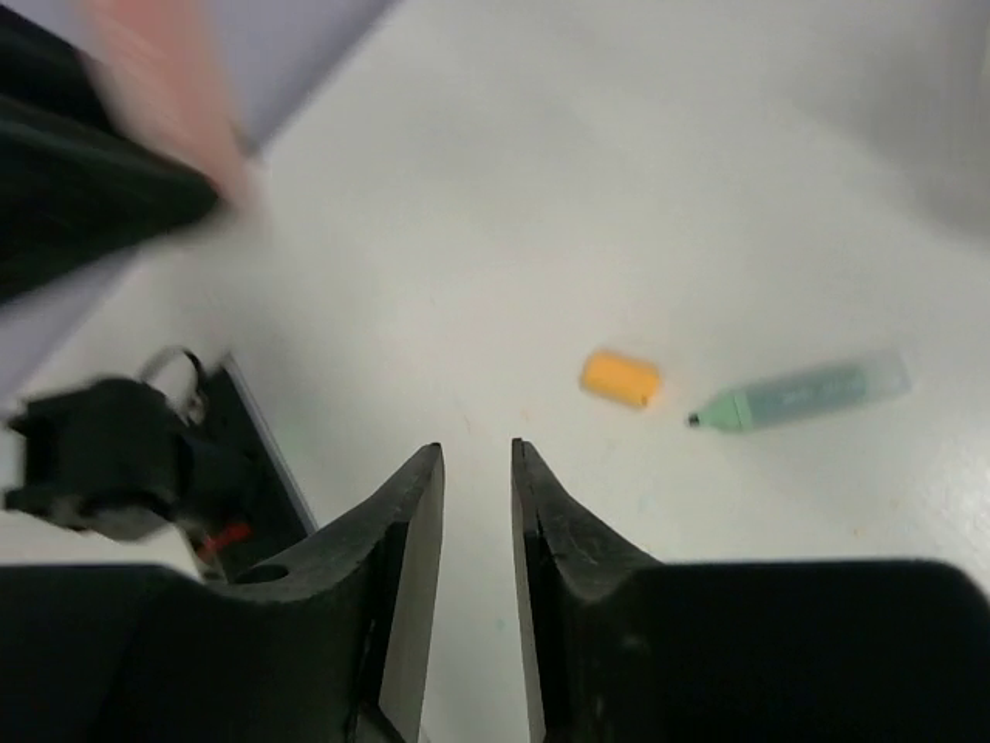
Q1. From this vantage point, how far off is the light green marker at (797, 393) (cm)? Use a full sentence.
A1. Looking through the camera, the light green marker at (797, 393) is about 30.5cm away.

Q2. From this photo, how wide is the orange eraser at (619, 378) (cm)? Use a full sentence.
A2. The physical width of the orange eraser at (619, 378) comes out to 2.7cm.

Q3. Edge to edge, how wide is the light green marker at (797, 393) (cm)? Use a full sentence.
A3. The breadth of the light green marker at (797, 393) is about 2.5cm.

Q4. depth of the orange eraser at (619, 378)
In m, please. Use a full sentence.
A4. In camera coordinates, the orange eraser at (619, 378) has a depth of 0.343m.

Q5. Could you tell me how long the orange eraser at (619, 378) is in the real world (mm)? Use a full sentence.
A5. The physical length of the orange eraser at (619, 378) comes to roughly 47mm.

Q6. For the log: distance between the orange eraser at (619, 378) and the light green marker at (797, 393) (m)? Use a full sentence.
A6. The light green marker at (797, 393) lies at a distance from the orange eraser at (619, 378) of about 0.091m.

